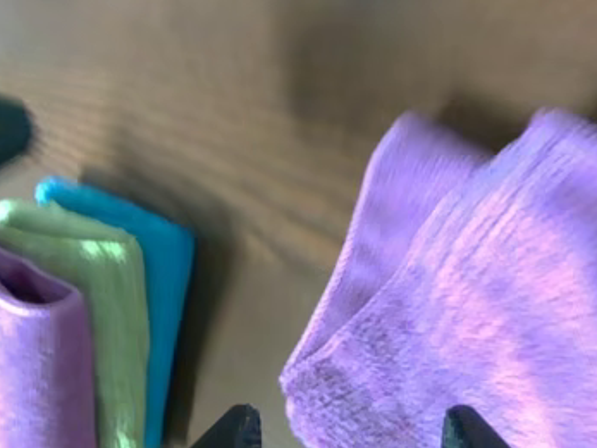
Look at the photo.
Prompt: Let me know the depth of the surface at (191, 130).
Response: Approx. 331mm

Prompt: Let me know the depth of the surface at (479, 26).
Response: Approx. 212mm

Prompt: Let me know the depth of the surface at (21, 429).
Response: Approx. 257mm

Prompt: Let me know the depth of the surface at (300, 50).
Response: Approx. 278mm

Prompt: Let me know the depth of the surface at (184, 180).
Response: Approx. 329mm

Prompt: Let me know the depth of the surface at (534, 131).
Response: Approx. 150mm

